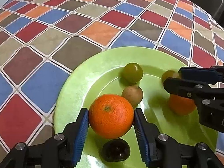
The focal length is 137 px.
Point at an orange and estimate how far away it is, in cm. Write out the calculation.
Position in the image: (111, 116)
Endpoints: (88, 116), (133, 117)
Apparent span = √((133 − 88)² + (117 − 116)²) = 45 px
True span ≈ 3.7 cm
Depth = focal length × true span ÷ apparent span = 137 × 3.7 ÷ 45 = 11.3 cm
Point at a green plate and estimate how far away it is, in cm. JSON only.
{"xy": [72, 95], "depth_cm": 16.3}
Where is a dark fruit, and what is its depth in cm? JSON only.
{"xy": [115, 150], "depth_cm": 12.1}
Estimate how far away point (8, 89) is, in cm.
17.8
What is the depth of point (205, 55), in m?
0.262
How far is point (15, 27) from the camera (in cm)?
28.2
